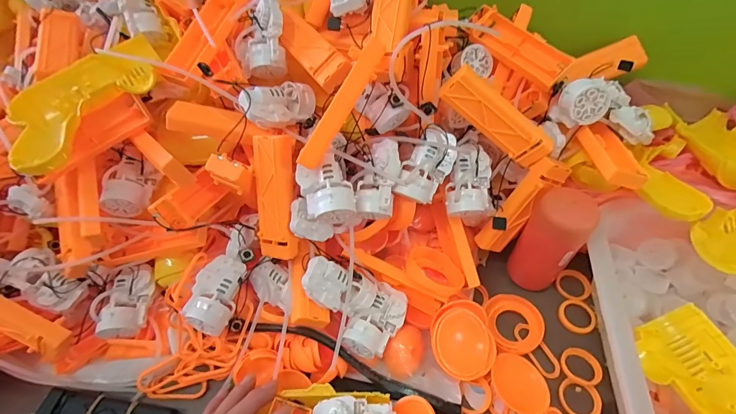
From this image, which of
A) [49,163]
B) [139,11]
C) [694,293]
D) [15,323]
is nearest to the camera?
[49,163]

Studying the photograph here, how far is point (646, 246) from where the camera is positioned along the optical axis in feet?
1.19

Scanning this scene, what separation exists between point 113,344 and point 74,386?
0.04 m

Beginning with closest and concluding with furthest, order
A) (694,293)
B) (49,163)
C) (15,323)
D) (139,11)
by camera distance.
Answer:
(49,163)
(15,323)
(694,293)
(139,11)

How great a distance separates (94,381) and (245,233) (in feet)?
0.65

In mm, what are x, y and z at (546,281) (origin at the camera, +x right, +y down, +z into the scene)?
(192, 80, 399)

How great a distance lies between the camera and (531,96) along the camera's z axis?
0.36 metres

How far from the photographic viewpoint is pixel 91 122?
0.33m

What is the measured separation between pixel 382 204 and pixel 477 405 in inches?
7.89

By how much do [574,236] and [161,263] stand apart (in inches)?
15.60

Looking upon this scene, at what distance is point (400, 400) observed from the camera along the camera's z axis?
1.058 ft

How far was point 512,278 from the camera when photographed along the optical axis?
0.41 m

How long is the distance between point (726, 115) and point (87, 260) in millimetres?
670

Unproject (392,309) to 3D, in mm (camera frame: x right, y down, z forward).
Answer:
(23, 97, 350)

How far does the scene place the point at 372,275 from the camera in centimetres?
35.9

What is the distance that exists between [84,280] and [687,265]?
57.9 cm

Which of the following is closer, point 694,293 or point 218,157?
point 218,157

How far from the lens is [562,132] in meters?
0.35

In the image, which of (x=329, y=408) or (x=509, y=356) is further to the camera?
(x=509, y=356)

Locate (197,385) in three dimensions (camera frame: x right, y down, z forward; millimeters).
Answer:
(-159, 167, 347)

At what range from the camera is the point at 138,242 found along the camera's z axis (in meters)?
0.36

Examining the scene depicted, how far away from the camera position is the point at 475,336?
0.34 meters

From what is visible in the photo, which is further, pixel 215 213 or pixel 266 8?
pixel 215 213
